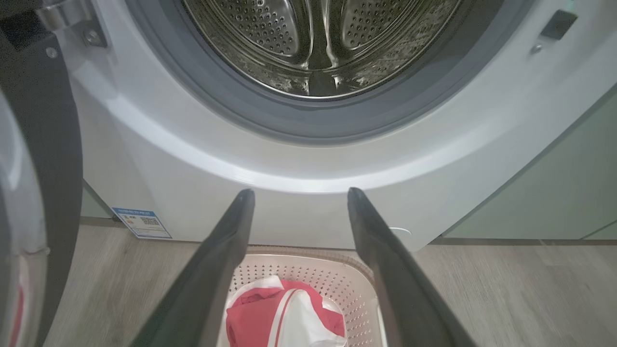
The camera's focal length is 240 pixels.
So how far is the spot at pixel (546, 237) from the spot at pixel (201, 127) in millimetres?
798 mm.

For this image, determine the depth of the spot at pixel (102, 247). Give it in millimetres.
504 mm.

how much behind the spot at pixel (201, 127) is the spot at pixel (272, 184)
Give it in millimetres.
65 mm.

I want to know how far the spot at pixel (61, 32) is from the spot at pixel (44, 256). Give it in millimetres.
188 mm.

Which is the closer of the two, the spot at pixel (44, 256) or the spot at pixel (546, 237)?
The spot at pixel (44, 256).

